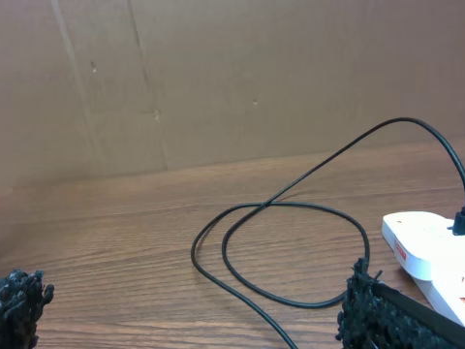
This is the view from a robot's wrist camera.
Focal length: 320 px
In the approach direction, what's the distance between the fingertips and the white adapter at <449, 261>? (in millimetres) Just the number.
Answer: 139
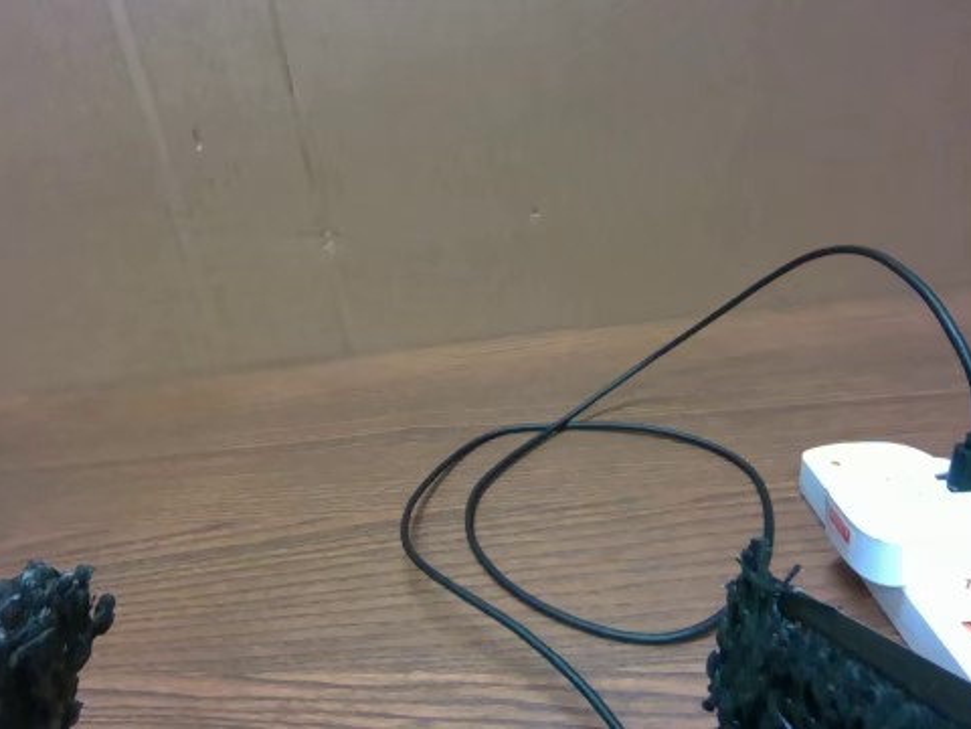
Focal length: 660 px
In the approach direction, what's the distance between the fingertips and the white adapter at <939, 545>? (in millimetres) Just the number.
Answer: 139
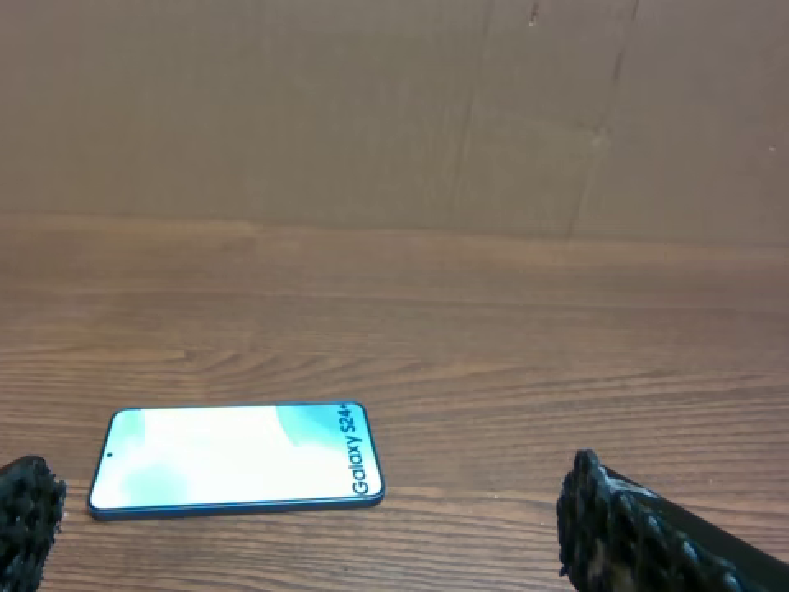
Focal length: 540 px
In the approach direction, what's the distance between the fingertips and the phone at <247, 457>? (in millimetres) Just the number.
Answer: 161
